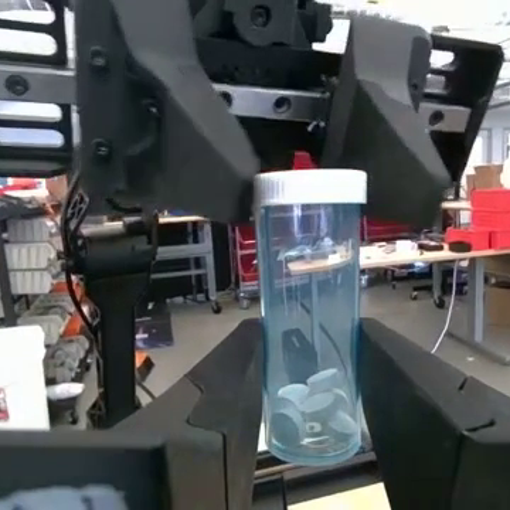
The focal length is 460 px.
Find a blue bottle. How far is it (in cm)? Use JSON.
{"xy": [310, 326], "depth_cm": 9.7}
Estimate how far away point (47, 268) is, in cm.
243.5
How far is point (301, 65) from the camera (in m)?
0.165
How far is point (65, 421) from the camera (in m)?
2.524
